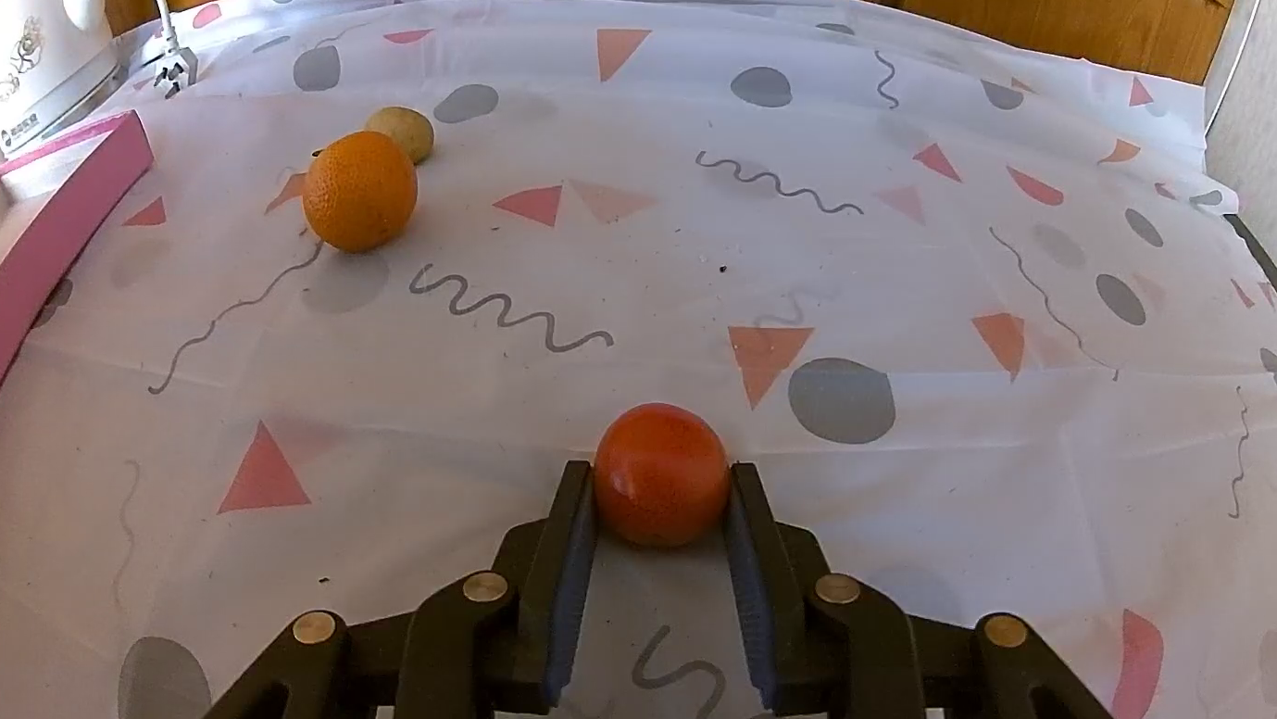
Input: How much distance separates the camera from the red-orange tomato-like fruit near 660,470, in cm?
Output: 10.7 cm
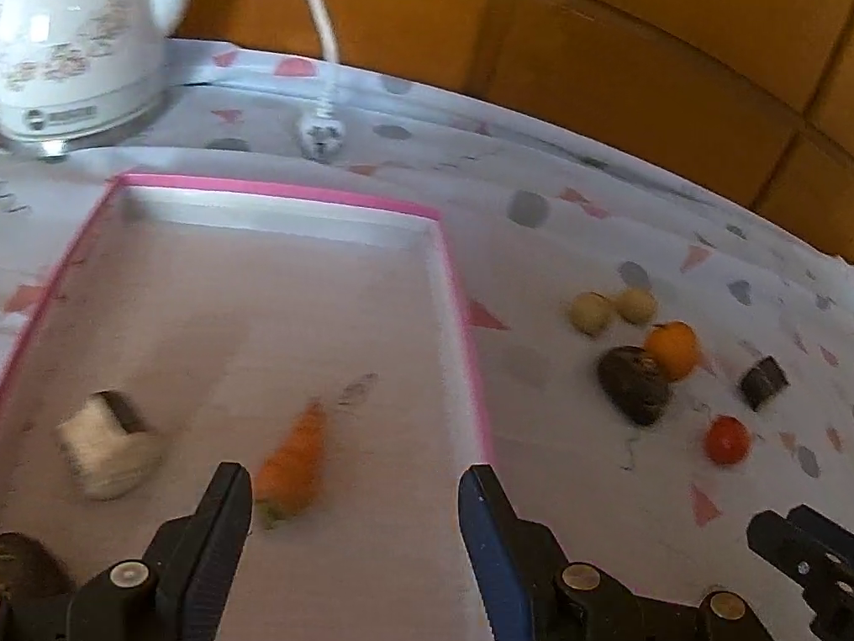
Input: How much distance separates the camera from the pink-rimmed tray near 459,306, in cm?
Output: 23.4 cm
